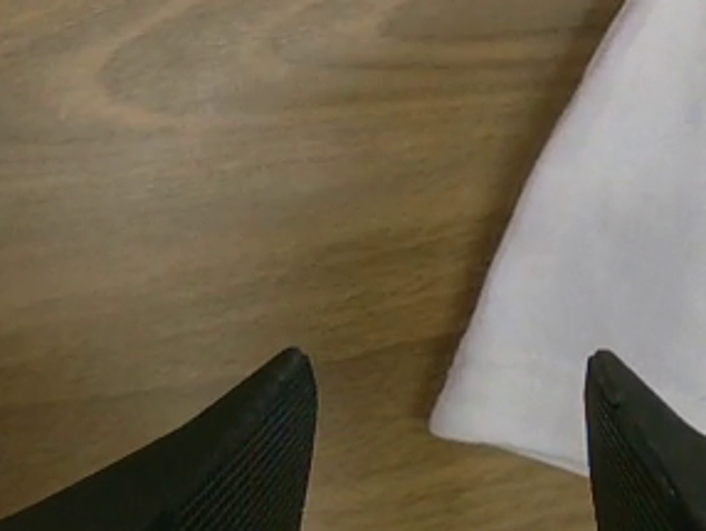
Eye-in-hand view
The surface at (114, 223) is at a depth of 20.3 cm.
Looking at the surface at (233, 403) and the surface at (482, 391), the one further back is the surface at (482, 391).
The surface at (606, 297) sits 19.7 cm from the camera.
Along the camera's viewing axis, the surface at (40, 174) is 20.2 cm out.
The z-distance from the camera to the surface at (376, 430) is 20.7 cm.
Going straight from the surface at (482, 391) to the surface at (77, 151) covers 9.5 cm.
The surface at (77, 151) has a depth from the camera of 20.1 cm.
